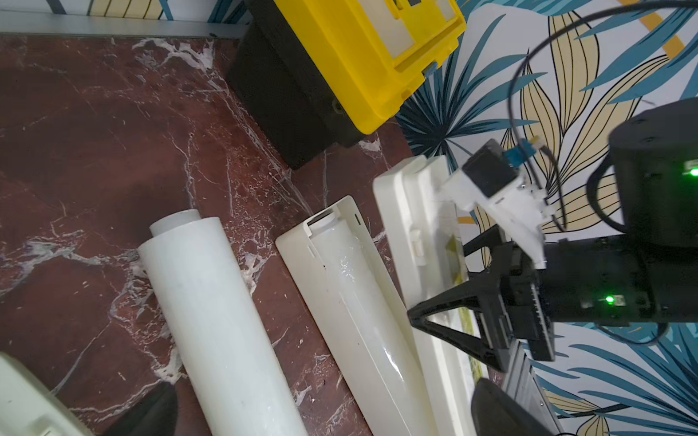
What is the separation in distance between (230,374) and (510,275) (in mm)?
219

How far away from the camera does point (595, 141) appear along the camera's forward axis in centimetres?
52.7

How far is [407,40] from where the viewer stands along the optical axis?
0.324 m

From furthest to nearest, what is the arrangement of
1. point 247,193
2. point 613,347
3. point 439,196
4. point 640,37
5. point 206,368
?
point 613,347, point 640,37, point 247,193, point 439,196, point 206,368

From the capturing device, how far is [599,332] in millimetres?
628

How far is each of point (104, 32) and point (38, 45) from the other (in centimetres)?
6.5

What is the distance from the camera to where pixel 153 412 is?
0.076m

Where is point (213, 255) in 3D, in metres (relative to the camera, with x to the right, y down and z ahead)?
(-0.110, 0.029, 0.231)

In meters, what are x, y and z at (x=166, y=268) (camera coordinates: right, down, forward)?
(-0.139, 0.036, 0.213)

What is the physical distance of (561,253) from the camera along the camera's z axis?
23.5 centimetres

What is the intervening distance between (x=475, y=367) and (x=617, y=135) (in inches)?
8.42

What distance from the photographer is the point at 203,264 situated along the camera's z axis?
0.733 ft

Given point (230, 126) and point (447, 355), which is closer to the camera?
point (447, 355)

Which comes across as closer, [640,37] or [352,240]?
[352,240]

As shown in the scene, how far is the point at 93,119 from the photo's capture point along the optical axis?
0.823 feet

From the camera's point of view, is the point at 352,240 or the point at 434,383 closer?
the point at 434,383

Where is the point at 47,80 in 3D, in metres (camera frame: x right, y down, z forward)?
(-0.260, -0.111, 0.235)

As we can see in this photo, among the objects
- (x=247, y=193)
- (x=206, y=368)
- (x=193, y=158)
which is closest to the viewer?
(x=206, y=368)

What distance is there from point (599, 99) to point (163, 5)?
635 mm

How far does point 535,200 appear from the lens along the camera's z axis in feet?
0.789

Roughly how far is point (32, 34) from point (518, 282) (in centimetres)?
43.9

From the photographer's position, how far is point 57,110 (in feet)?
0.769

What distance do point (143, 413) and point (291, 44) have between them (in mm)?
286
